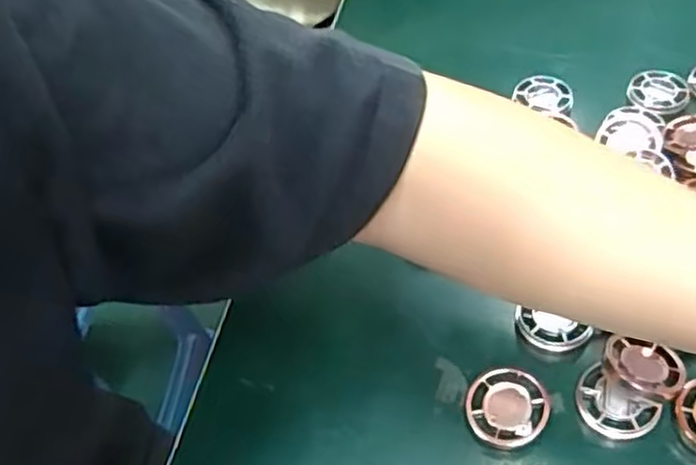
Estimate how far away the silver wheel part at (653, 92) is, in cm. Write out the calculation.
Opposite edges: (626, 95), (689, 95)
Real size ≈ 4.3 cm
Apparent size = 689 - 626 = 63 px
Focal length ≈ 700 px
Depth = focal length * real size / apparent size = 700 * 4.3 / 63 = 47.8 cm
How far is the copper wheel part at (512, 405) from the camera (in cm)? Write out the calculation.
Opposite edges: (463, 409), (550, 409)
Real size ≈ 4.1 cm
Apparent size = 550 - 463 = 87 px
Depth = focal length * real size / apparent size = 700 * 4.1 / 87 = 33.0 cm
